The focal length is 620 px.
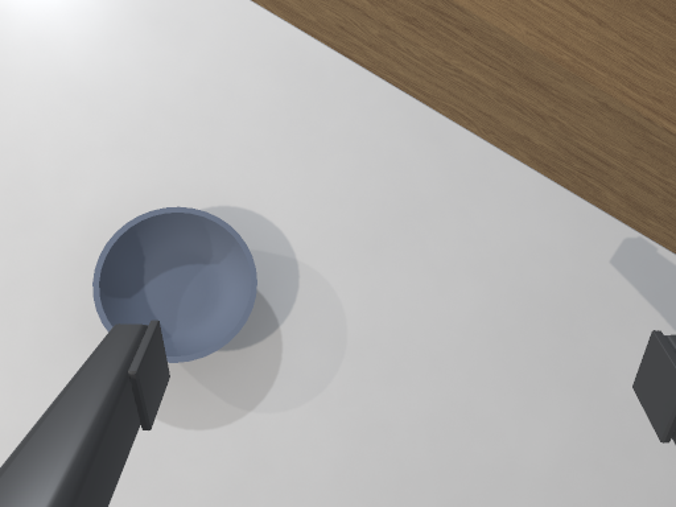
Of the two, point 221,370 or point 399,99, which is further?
point 399,99

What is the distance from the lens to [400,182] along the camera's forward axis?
1.199 feet

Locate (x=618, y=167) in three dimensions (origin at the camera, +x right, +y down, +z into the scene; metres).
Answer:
(0.641, -0.198, 1.416)

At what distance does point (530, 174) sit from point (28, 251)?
0.289 m

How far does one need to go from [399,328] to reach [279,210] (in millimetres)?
94

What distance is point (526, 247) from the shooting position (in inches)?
14.50

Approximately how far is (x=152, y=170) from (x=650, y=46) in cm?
154.2

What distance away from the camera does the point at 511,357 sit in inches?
13.72

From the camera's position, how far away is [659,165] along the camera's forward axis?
143.6 cm

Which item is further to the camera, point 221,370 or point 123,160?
point 123,160

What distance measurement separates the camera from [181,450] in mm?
306

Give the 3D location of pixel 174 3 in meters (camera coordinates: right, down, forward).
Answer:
(-0.098, -0.150, 0.371)

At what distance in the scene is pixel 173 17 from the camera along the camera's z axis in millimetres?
368

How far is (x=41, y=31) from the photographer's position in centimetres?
35.2

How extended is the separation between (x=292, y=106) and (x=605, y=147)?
1.247 m

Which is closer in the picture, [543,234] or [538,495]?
[538,495]

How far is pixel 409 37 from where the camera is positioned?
4.631 feet

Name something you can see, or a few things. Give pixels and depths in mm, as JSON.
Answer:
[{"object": "bowl", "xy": [177, 280], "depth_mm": 324}]
